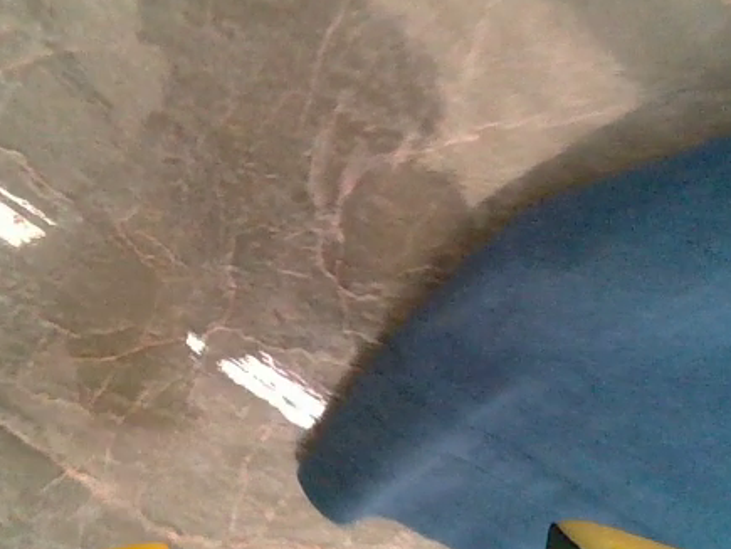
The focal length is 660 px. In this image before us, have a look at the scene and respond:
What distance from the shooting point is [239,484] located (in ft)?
0.381

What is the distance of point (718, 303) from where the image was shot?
104 millimetres

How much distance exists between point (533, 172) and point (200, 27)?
0.053 metres

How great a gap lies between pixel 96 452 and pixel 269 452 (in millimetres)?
29

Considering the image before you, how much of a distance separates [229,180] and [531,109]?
46 mm

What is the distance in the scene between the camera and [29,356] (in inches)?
4.01

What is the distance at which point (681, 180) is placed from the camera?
0.103 metres

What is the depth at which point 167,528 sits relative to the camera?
117 mm

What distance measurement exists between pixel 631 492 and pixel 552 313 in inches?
1.90

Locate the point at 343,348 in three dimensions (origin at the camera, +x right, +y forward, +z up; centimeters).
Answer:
(-0.4, 11.0, -1.2)

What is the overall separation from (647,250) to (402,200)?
0.124 feet

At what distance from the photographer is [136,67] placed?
0.296 ft

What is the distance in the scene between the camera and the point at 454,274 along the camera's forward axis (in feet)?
0.353

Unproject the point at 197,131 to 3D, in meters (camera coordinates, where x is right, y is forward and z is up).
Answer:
(-0.024, 0.094, 0.020)

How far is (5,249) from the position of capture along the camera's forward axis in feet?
0.313

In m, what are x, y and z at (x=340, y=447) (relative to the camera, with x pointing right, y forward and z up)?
(-0.004, 0.114, -0.030)

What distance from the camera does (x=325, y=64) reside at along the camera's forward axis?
0.094 m

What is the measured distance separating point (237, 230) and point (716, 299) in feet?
0.245
